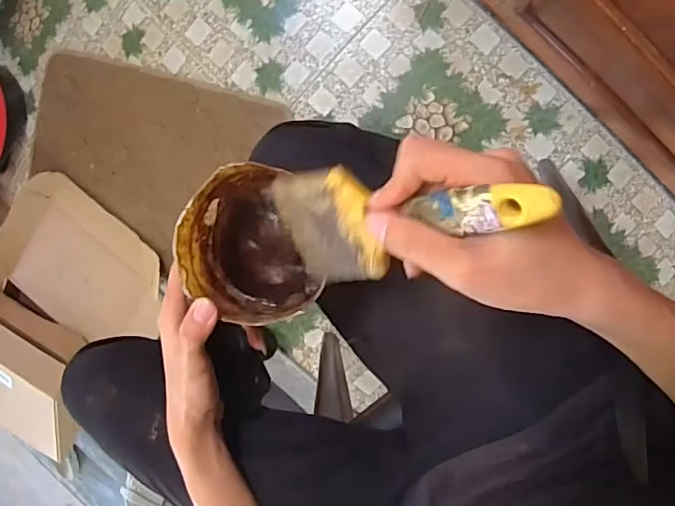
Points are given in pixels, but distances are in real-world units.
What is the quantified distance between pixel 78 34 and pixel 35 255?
47.1cm

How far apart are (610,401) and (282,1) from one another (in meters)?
0.85

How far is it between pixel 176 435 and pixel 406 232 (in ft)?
0.95

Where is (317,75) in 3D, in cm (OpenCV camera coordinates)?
(-4.3, -30.7, 96.8)

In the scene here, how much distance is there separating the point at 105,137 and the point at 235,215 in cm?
69.3

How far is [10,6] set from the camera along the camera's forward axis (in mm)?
1057

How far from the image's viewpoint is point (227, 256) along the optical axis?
51.4cm

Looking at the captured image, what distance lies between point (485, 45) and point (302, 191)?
2.243ft

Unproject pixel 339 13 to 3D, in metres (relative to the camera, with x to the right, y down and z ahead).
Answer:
(-0.008, -0.414, 0.939)

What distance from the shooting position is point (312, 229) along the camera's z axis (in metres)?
0.38

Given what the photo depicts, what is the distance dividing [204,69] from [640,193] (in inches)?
32.89

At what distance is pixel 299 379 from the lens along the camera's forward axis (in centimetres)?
109.2

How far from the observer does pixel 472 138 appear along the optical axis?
95.4 centimetres

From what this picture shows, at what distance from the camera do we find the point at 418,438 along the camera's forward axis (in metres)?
0.49

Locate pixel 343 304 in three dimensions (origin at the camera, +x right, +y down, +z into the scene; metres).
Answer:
(0.005, 0.049, 0.543)

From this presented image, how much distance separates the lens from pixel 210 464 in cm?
45.3

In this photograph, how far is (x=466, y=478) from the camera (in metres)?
0.42

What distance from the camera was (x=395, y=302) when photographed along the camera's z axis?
485 mm
